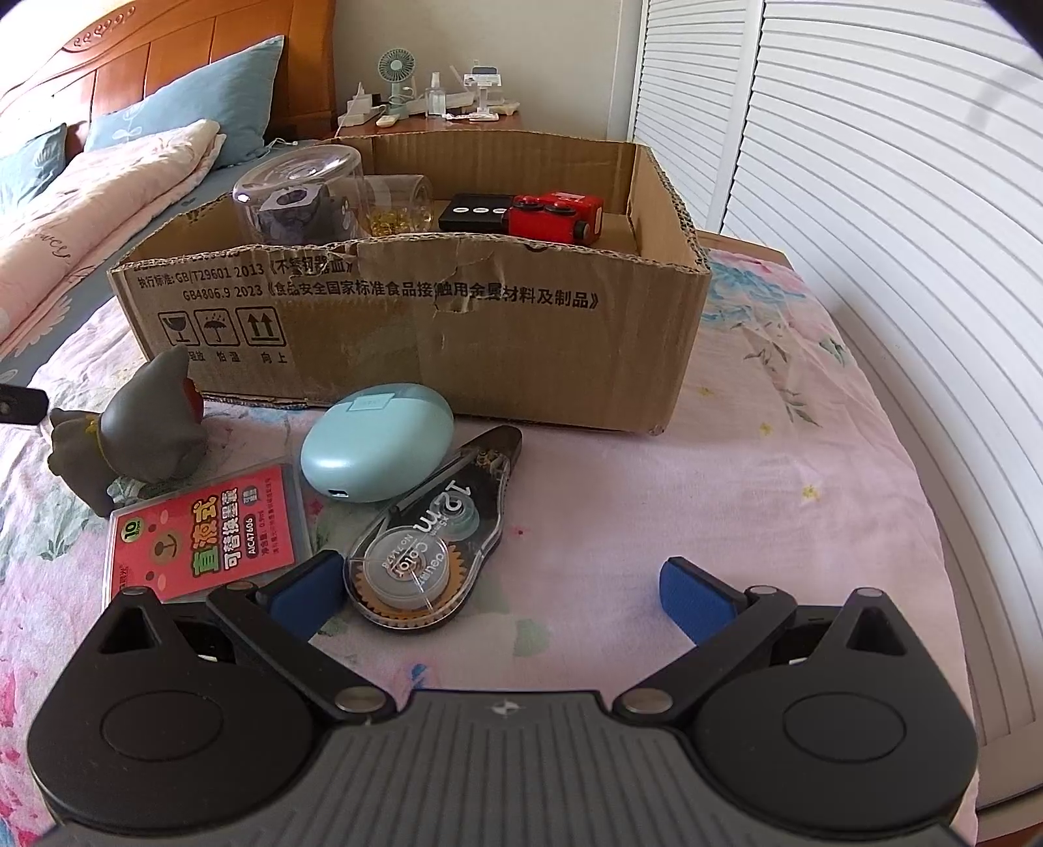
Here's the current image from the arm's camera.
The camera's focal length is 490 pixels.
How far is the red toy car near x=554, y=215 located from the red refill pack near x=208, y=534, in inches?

That's roughly 9.6 inches.

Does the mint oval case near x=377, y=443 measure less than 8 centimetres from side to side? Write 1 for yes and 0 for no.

1

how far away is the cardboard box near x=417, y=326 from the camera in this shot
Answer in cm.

It's roughly 16.4 centimetres from the lens.

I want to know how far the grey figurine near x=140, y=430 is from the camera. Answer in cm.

Looks like 14.6 centimetres.

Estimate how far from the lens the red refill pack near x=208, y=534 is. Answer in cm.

14.6 centimetres or so.

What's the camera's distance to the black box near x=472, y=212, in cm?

Around 30.5 centimetres.

